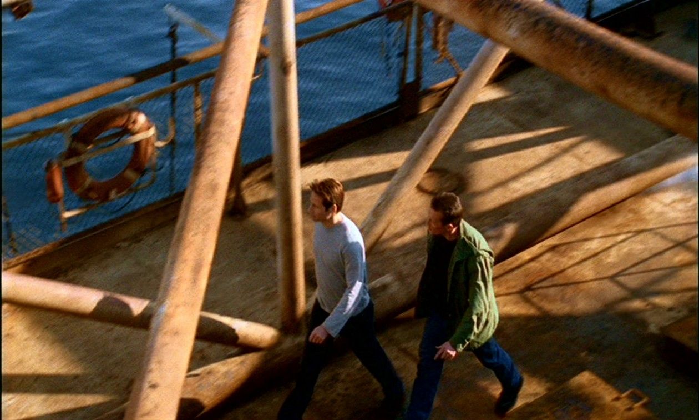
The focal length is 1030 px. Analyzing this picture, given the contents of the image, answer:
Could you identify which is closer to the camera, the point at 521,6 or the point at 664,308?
the point at 521,6

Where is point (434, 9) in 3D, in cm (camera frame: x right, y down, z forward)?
(38, -89, 459)

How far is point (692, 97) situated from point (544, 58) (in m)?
0.72

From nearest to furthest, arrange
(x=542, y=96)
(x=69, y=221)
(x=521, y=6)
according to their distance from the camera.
(x=521, y=6)
(x=542, y=96)
(x=69, y=221)

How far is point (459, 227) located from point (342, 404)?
1.67 metres

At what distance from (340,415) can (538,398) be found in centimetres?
139

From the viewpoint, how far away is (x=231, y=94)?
195 inches

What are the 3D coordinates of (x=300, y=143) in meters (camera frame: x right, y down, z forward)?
(-0.44, -0.61, 9.34)

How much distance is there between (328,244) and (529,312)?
2212mm

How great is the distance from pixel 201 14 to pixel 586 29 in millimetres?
18514

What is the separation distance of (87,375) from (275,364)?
141cm

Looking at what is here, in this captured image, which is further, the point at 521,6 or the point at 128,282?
the point at 128,282

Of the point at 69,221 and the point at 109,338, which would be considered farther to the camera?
the point at 69,221

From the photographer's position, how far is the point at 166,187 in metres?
15.1

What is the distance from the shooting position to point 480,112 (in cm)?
1028

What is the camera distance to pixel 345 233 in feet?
19.6

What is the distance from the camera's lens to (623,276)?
25.8 feet

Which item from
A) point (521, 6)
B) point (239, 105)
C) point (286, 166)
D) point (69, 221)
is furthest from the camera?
point (69, 221)

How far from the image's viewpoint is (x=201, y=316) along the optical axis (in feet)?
20.3

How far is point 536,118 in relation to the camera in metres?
10.1

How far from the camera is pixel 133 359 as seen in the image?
7.38m

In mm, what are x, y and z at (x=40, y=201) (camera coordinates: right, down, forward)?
(-4843, -135, 16109)

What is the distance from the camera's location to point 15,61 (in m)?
20.0
